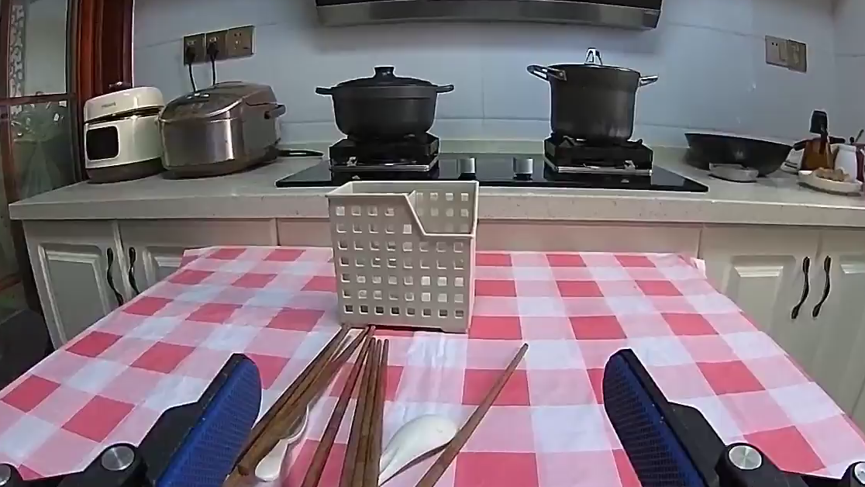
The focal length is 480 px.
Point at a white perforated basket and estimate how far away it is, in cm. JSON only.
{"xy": [401, 240], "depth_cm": 47.1}
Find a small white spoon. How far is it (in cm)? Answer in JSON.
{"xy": [268, 471], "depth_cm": 28.3}
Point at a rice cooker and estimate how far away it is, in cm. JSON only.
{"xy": [122, 120], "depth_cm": 100.1}
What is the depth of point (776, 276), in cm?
74.3
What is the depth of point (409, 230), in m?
0.469
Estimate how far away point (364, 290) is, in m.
0.496
